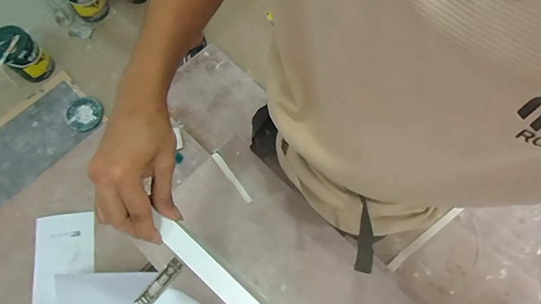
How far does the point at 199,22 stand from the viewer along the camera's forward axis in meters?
0.39

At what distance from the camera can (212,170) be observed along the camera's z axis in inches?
29.05

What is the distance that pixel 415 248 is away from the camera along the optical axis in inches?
33.57

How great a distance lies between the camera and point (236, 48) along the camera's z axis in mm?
1683

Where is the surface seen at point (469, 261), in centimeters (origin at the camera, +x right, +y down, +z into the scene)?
(50.8, 28.1, 85.9)

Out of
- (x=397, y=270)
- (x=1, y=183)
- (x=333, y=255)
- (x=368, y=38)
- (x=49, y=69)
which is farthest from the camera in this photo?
(x=49, y=69)

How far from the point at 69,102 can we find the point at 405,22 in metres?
1.72

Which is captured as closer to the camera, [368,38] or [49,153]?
[368,38]

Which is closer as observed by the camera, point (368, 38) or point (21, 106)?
point (368, 38)

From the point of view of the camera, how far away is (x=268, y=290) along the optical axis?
664 mm

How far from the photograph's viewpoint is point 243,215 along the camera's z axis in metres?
0.71

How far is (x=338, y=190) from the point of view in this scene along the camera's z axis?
51.0cm

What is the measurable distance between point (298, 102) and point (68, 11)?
1.83 m

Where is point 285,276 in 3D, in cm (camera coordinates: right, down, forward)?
(2.9, 25.1, 67.5)

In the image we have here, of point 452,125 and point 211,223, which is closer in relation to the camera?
point 452,125

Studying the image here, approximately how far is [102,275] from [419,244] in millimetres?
1133

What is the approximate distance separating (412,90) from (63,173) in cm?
156.5

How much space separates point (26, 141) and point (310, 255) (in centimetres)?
148.8

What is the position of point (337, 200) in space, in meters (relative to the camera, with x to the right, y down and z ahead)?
(0.106, 0.078, 0.534)

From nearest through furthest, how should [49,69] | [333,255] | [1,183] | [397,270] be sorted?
[333,255], [397,270], [1,183], [49,69]

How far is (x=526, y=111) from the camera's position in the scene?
22.0cm

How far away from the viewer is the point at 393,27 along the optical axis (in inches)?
9.04

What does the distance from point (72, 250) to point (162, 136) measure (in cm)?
128.8
